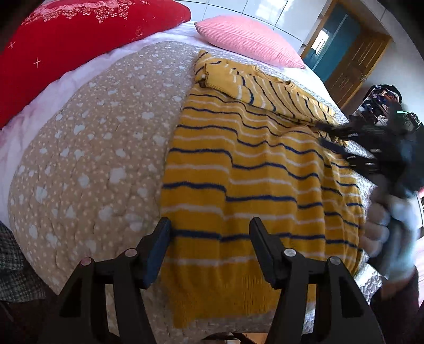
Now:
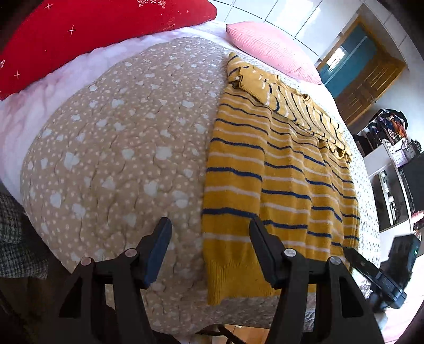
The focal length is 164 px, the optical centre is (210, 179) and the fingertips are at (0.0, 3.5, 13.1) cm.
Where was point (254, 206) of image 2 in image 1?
[213, 223]
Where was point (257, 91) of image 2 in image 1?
[226, 86]
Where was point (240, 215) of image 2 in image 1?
[196, 237]
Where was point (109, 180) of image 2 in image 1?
[70, 210]
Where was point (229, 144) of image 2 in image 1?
[187, 153]
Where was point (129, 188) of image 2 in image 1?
[87, 215]
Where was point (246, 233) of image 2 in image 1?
[205, 256]
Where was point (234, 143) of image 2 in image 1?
[193, 151]
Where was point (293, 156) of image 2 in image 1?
[270, 151]
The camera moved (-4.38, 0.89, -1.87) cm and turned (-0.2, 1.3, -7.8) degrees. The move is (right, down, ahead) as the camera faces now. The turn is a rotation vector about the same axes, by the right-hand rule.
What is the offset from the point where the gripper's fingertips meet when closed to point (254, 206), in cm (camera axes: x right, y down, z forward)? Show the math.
Same point in image 1: (213, 223)
Lens distortion: small
With the camera's turn undone = (213, 223) rotated by (0.2, -1.3, 7.8) degrees = (203, 222)
Disparity in x = 203 - 254 = -51 px
Pixels from centre = 203 - 210 = -7 px
Depth = (focal length * move right - pixels from centre * move ahead) / disparity = (164 * (-4.38) - (-7) * (-1.87)) / (-51) = (-718.32 - 13.09) / (-51) = -731.41 / (-51) = 14.3 cm
Right of the camera ≈ 4.0 cm
Down from the camera ≈ 2.4 cm
From the fingertips = (right, down, depth) - fingertips = (4.0, 2.4, 14.3) - (0.0, 3.5, 13.1) = (4.0, -1.1, 1.2) cm
Between the fingers? maybe
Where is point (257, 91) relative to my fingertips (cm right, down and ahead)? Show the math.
Same point in image 1: (226, 86)
Lens distortion: too large to triangulate
Estimated depth ≈ 26.0 cm
Right of the camera ≈ 8.7 cm
Down from the camera ≈ -16.1 cm
From the fingertips = (right, down, depth) - fingertips = (8.7, -16.1, 26.0) - (0.0, 3.5, 13.1) = (8.7, -19.6, 12.9) cm
Between the fingers? no
